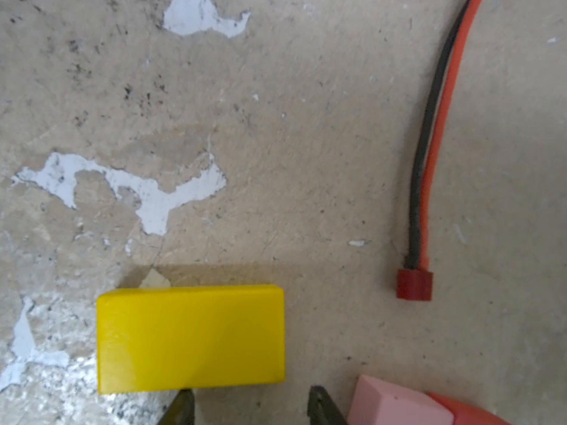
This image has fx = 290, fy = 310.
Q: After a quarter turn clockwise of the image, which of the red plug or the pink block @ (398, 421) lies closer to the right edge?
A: The red plug
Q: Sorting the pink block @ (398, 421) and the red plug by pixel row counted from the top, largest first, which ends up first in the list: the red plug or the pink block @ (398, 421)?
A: The pink block
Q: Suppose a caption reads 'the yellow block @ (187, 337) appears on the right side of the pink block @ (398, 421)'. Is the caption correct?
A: No
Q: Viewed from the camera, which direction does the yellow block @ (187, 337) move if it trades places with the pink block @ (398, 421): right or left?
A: Right
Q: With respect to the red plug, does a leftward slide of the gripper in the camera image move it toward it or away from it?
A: Away from it
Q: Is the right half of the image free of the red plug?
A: No
